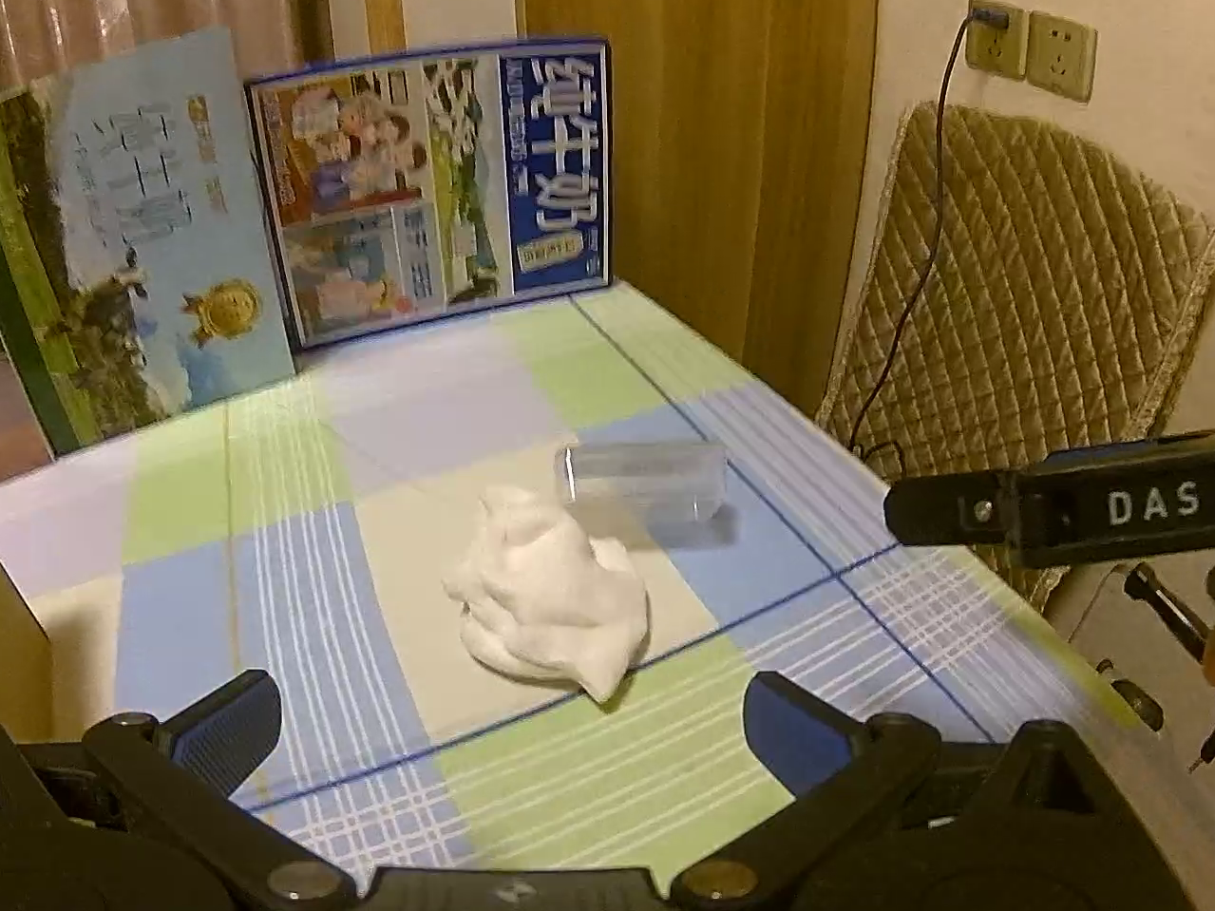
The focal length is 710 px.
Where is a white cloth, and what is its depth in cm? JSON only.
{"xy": [556, 603], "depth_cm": 29.3}
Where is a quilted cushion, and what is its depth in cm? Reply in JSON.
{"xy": [1052, 332], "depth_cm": 56.8}
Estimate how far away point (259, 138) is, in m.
0.431
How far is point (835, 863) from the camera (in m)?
0.058
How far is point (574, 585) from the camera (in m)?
0.299
